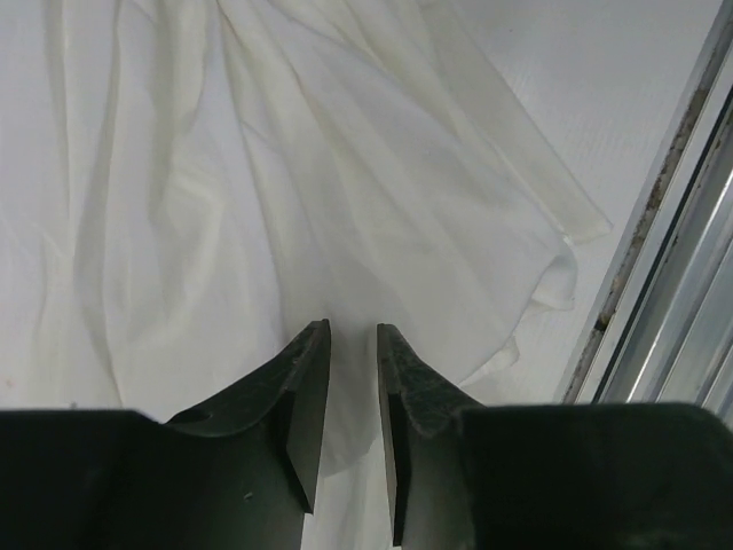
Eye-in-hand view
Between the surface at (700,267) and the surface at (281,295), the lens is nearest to the surface at (281,295).
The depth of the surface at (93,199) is 19.7 centimeters.
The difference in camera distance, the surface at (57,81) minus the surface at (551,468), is 15.9 centimeters.
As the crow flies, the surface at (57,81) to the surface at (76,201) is 5.0 centimeters.
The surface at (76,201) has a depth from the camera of 19.6 centimeters.
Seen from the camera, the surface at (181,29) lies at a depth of 18.7 centimeters.
